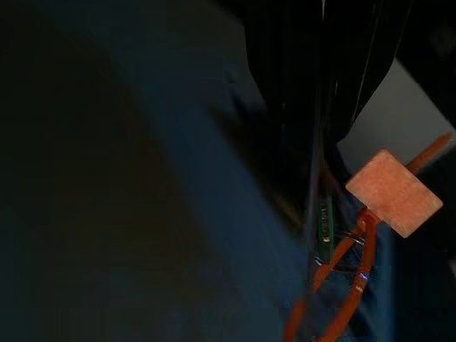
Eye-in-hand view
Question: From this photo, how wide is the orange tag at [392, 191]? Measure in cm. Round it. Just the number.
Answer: 3

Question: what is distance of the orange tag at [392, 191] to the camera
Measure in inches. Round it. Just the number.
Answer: 8

